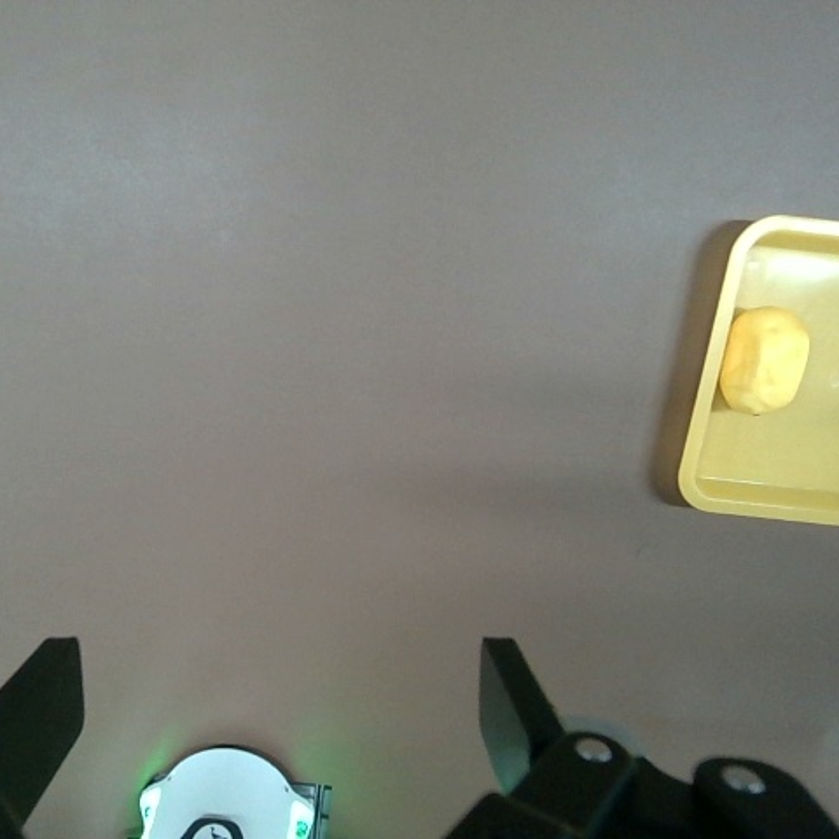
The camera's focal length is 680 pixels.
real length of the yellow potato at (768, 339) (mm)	91
